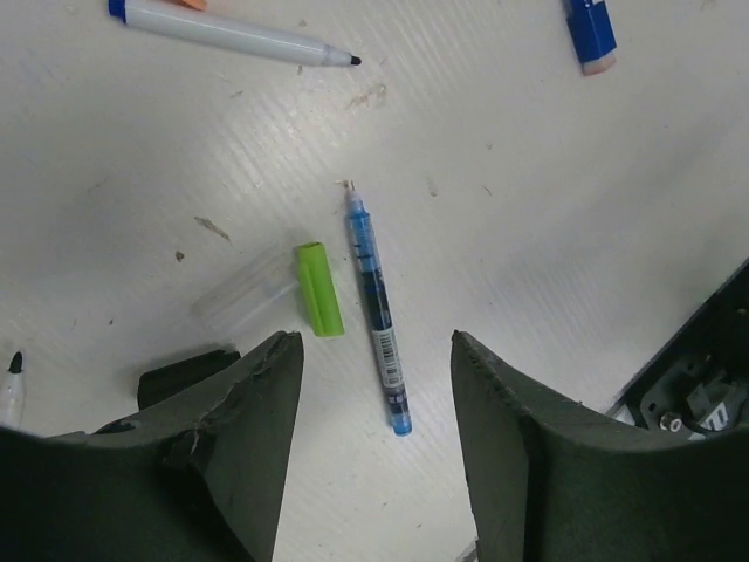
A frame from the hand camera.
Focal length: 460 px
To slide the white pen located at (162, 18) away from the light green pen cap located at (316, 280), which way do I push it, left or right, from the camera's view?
left
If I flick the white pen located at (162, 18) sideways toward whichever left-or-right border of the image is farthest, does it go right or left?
right
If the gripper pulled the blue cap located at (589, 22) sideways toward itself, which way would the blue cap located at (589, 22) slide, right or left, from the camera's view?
left
